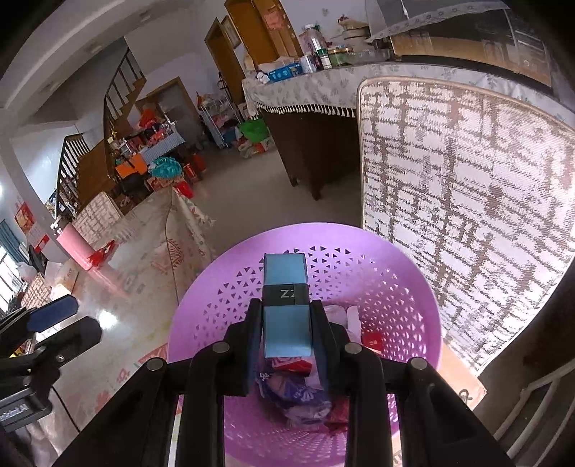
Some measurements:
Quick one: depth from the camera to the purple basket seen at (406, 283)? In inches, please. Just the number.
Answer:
6.6
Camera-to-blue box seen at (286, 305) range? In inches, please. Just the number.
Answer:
4.5
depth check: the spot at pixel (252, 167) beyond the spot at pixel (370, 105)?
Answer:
Yes
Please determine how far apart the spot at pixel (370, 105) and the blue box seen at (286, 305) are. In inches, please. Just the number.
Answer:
13.9
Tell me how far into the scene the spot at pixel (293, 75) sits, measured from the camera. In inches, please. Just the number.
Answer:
34.7
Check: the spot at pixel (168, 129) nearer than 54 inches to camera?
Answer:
No
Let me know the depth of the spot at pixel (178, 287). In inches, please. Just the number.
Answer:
10.2
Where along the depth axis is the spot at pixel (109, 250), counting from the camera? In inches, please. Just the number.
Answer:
18.3
